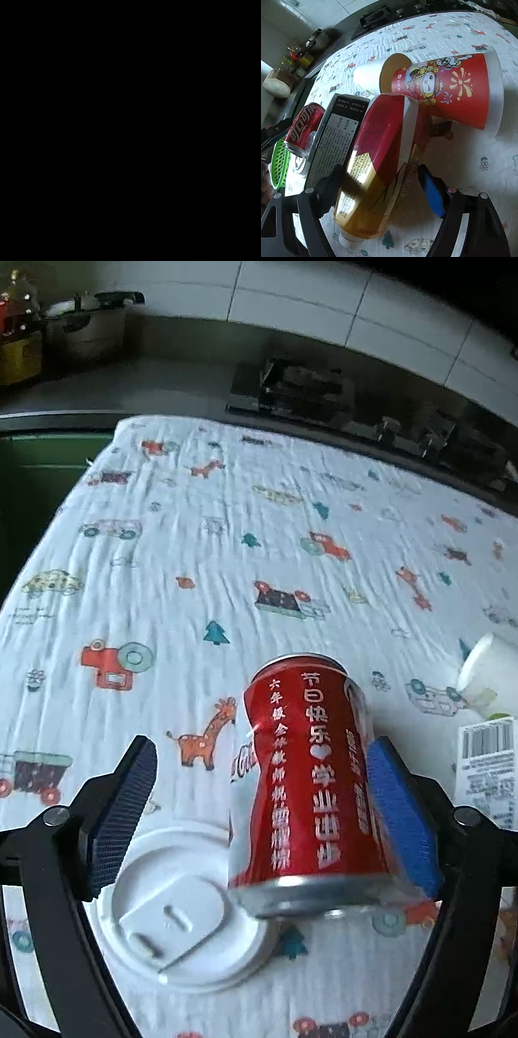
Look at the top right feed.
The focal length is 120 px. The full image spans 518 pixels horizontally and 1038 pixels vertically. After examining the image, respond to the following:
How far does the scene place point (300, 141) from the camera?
0.574ft

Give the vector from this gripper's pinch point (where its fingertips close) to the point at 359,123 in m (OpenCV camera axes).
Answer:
(-0.023, -0.048, 0.001)

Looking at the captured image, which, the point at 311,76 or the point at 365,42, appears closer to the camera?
the point at 365,42

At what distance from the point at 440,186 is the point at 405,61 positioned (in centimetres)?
15.9

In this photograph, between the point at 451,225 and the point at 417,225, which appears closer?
the point at 451,225

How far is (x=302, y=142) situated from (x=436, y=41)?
13.68 inches

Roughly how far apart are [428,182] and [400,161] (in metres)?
0.029

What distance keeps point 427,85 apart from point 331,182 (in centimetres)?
11.6

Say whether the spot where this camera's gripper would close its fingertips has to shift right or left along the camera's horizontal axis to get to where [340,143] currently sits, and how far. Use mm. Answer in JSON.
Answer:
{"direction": "left", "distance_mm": 45}

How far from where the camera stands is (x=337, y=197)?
0.093m

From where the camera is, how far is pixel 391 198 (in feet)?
0.287

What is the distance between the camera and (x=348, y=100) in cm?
13.1

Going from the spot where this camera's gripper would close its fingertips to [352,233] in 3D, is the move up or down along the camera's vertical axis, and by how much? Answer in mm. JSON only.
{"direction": "down", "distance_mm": 52}

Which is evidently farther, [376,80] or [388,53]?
[388,53]

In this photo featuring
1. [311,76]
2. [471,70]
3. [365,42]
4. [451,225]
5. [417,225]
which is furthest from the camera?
[311,76]

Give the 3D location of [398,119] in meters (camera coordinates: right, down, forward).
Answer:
(0.007, -0.007, 0.095)

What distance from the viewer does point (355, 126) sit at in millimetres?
127

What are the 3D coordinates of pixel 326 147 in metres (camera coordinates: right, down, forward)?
(-0.069, 0.021, 0.120)

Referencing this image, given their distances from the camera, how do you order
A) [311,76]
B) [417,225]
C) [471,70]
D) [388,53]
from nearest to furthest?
[471,70] → [417,225] → [388,53] → [311,76]

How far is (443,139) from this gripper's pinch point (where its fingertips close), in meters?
0.082

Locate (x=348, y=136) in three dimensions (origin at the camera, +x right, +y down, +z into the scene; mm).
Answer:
(-44, 8, 125)

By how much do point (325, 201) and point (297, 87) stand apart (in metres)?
0.981

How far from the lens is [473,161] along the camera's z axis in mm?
111

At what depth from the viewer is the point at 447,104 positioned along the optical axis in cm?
9.4

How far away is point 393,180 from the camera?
88 mm

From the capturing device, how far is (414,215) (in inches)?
4.49

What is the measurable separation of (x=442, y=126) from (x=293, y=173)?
385 mm
